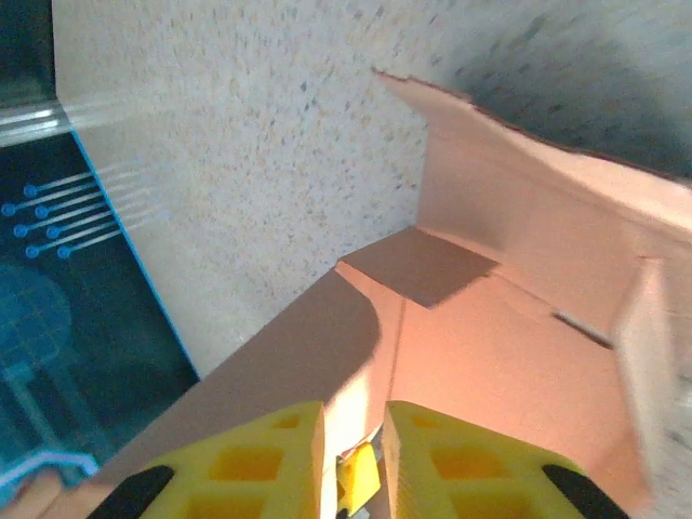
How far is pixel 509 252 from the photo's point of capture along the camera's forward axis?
14.7 centimetres

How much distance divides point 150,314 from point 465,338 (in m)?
0.734

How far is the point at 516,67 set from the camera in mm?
119

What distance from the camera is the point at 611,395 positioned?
0.140m

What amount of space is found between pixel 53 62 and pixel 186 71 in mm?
450

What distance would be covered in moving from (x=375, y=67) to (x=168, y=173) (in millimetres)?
297

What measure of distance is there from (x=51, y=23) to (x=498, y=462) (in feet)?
2.136

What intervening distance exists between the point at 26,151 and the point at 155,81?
531 mm

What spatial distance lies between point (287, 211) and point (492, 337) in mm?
141

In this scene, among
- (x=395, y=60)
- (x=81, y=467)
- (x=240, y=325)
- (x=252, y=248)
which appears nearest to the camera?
(x=395, y=60)

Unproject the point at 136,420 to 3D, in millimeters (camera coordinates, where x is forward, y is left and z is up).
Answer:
(757, 380, -282)

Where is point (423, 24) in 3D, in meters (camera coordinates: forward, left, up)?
(0.136, -0.024, 0.077)

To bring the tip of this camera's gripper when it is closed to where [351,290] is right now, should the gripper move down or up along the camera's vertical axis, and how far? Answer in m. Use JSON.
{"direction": "up", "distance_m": 0.026}

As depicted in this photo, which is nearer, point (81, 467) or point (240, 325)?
point (240, 325)

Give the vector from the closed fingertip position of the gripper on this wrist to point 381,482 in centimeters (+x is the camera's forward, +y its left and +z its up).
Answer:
(18.3, -2.1, -10.9)

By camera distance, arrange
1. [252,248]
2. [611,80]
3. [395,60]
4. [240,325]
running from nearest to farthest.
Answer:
[611,80] < [395,60] < [252,248] < [240,325]

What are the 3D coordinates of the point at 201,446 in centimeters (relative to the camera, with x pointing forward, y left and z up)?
(7.0, 2.4, -3.0)

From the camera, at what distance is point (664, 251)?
111 mm

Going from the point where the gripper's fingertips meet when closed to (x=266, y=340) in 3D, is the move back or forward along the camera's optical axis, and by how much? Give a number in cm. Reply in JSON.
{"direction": "forward", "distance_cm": 3.4}

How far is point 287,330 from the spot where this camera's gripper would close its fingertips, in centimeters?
4.4

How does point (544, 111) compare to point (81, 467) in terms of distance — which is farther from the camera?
point (81, 467)

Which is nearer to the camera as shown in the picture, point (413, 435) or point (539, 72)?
point (413, 435)

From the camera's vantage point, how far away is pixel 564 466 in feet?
0.204

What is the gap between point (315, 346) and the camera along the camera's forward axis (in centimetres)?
12.3

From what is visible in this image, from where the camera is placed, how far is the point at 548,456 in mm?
65

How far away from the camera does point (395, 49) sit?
147mm

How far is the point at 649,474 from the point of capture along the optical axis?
0.142 metres
